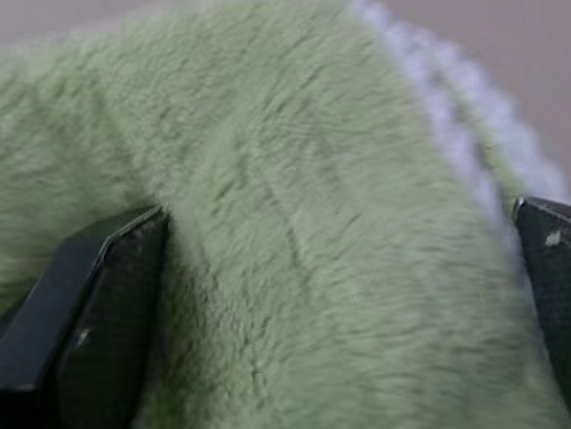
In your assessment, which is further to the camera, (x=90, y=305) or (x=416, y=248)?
(x=416, y=248)

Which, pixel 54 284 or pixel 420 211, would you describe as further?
pixel 420 211

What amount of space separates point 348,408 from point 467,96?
0.204ft

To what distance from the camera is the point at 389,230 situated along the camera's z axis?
0.300 feet

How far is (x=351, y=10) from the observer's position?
0.358ft

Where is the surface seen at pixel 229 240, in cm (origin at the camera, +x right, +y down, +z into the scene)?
(-0.9, 0.4, 9.1)

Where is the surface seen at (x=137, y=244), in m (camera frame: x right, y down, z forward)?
(-0.020, 0.004, 0.078)

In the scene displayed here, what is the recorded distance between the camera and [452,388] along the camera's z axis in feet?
0.257

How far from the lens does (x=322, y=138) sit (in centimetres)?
9.7

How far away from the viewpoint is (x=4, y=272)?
81 mm

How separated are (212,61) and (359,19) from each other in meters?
0.031

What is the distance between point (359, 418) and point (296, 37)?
0.067 m

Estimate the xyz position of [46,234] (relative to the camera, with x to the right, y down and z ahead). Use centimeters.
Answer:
(-3.7, 0.3, 8.8)

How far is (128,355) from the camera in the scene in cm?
7.5

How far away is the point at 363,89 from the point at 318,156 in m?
0.017

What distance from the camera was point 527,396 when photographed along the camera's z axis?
0.265 feet

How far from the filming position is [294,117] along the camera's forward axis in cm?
9.8

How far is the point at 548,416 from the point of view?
80 millimetres

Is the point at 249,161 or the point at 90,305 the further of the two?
the point at 249,161

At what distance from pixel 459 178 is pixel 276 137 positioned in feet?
0.105

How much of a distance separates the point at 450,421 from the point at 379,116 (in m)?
0.052
